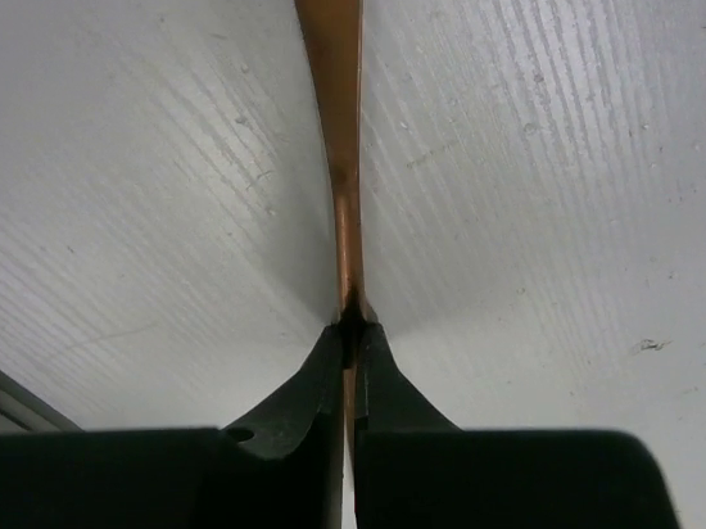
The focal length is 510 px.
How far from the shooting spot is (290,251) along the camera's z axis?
0.437 ft

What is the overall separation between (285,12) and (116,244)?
2.85 inches

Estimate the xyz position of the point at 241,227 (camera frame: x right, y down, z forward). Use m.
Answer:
(-0.028, -0.009, 0.129)

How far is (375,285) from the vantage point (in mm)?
140

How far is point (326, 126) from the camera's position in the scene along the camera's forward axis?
0.368 ft

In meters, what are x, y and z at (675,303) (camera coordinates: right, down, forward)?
(0.094, 0.011, 0.143)

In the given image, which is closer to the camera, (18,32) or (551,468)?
(551,468)

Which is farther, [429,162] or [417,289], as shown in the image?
[417,289]

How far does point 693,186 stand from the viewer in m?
0.122

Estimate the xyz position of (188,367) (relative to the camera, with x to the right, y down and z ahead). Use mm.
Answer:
(-51, 32, 158)

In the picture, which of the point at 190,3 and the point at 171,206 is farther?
the point at 171,206

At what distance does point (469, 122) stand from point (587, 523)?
0.098 metres

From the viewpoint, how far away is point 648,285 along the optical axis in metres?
0.140

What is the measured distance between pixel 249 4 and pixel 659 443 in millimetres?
195

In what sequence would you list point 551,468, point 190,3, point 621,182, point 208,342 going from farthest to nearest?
point 208,342 > point 621,182 > point 190,3 > point 551,468

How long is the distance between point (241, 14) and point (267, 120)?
0.071 feet

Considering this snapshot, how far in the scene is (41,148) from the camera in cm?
11.7

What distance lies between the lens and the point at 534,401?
0.548ft

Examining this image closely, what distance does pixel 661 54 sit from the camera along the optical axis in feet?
0.344

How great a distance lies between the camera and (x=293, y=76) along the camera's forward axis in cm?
10.8

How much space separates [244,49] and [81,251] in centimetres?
6.9

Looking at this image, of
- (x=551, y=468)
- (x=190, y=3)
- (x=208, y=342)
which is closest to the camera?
(x=551, y=468)
